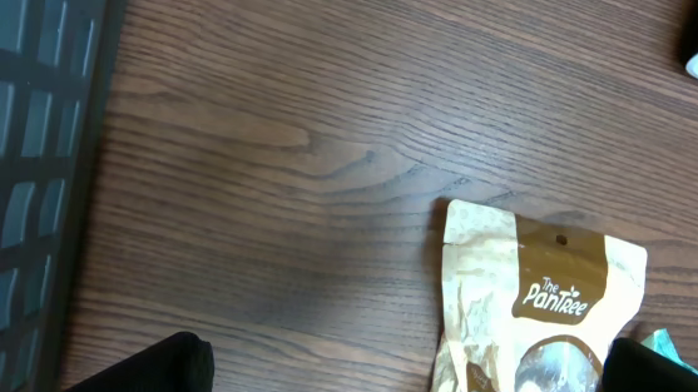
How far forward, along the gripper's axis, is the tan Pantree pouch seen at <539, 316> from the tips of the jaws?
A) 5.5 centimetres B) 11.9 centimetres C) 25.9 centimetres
B

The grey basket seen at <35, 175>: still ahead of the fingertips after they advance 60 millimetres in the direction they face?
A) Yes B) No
A

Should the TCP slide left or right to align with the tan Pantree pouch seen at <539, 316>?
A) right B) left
A

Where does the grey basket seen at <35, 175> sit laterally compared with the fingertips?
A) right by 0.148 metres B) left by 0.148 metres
B

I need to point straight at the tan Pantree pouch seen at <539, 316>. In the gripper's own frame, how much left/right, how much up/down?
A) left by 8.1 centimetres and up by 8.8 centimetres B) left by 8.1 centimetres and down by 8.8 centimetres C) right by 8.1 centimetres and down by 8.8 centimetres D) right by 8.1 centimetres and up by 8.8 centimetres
C

